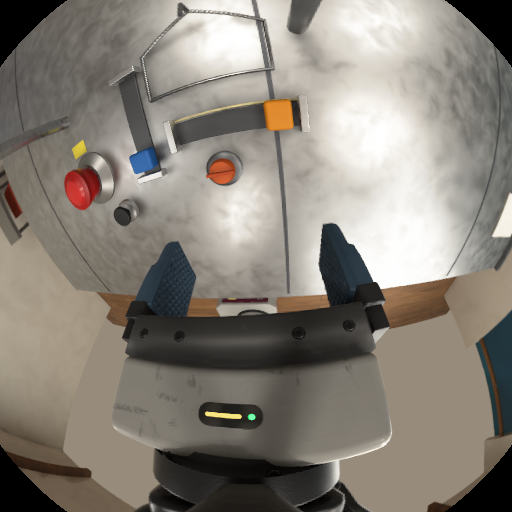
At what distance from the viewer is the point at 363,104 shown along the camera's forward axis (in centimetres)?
25.9

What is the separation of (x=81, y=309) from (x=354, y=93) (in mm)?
3844

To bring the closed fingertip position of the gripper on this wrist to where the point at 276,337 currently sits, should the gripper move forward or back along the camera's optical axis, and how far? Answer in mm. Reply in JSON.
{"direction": "back", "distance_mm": 72}

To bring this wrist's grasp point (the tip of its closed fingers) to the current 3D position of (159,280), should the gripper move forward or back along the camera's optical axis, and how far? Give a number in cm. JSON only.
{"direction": "back", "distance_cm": 3.4}

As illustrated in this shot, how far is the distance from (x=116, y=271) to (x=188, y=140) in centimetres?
64.8

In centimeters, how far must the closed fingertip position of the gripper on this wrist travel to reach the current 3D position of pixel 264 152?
31.4

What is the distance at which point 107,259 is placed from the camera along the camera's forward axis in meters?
0.628

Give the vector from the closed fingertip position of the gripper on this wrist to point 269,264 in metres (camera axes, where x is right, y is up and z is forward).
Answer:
(0.044, -0.027, 0.444)

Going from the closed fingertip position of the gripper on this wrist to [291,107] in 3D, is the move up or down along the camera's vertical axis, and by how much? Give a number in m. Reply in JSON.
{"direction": "up", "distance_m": 0.260}

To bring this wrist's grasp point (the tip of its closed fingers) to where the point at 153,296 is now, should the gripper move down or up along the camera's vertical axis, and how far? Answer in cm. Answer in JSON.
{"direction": "down", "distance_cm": 2.3}

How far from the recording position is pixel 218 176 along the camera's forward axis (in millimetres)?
360

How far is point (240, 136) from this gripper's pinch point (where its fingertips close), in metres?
0.320

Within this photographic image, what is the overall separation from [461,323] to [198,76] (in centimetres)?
358.3

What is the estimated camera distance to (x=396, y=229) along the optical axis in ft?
1.471

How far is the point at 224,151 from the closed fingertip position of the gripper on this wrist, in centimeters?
31.3

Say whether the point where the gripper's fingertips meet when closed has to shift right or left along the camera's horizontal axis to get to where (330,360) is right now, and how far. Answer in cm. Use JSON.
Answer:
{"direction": "right", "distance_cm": 2.6}

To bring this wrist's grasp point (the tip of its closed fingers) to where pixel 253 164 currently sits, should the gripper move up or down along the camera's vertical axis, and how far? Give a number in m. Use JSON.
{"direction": "up", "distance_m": 0.194}

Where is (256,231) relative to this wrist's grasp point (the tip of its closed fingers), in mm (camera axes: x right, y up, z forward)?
(4, 62, 367)

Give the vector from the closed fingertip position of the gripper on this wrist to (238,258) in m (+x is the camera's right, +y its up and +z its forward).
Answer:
(-0.049, -0.009, 0.437)

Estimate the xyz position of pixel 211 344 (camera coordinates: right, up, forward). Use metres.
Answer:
(-0.015, -0.030, 0.060)
